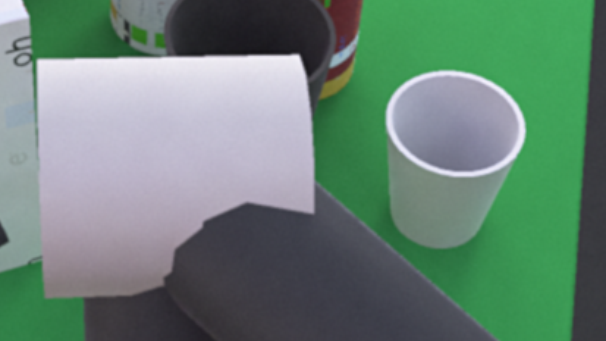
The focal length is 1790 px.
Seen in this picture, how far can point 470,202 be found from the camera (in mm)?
963

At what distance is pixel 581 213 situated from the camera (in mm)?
1872

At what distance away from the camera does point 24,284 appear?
0.966 m

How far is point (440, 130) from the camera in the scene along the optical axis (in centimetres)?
101.0

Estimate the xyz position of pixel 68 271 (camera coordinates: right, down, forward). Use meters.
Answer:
(-0.074, 0.031, 0.562)

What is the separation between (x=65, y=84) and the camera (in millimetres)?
563

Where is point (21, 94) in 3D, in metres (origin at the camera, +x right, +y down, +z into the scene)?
(-0.136, -0.037, 0.872)

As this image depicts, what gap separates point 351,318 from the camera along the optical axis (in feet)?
1.791

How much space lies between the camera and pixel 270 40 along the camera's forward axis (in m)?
1.004

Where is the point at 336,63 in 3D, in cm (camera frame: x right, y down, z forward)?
(2.0, -6.2, 104.6)

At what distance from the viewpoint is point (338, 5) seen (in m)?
1.006

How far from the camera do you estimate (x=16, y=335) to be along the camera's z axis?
3.099 ft

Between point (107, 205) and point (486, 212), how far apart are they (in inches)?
18.49
